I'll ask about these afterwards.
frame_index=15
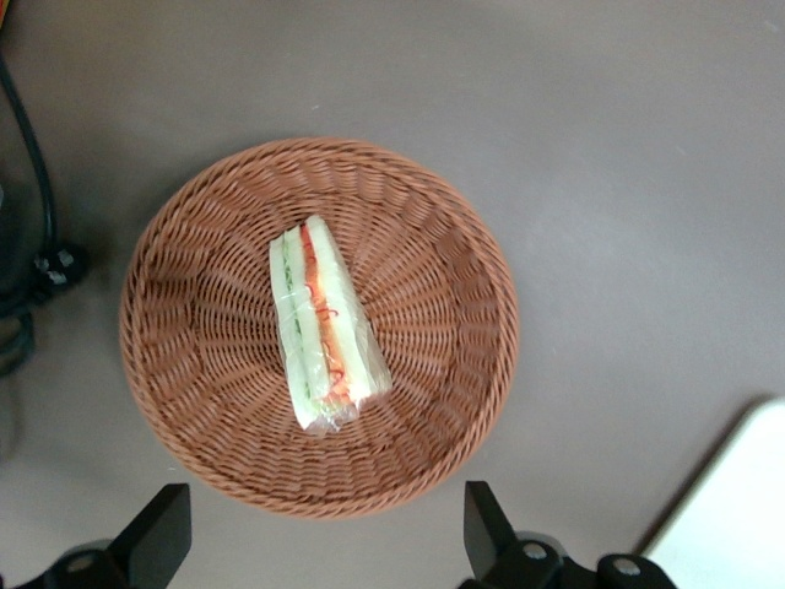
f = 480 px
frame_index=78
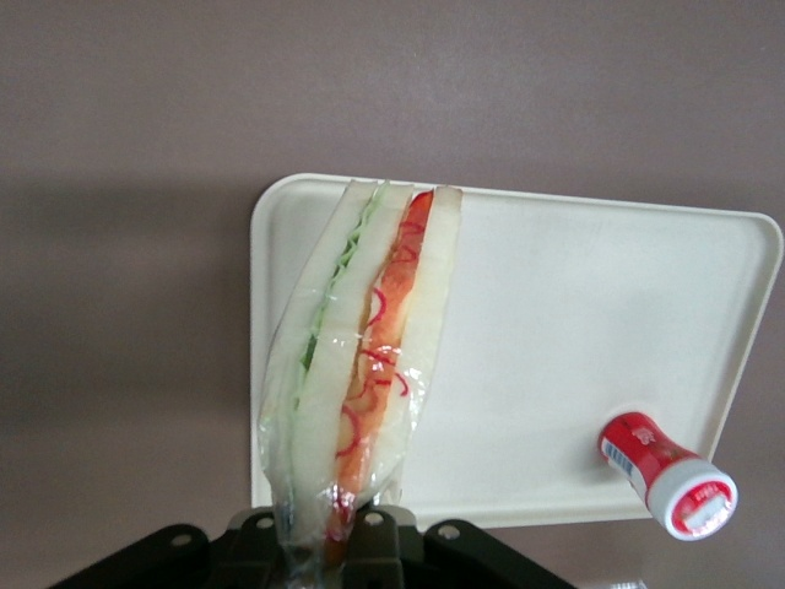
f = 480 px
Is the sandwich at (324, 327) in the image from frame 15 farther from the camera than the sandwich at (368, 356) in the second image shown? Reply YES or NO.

YES.

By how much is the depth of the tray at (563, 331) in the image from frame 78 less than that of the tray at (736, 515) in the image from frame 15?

4.4 inches.

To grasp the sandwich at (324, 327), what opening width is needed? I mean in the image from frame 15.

2.3 inches.

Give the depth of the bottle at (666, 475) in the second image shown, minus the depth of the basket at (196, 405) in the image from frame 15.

-2.0 inches.

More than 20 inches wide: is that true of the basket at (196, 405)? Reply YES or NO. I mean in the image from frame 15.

NO.

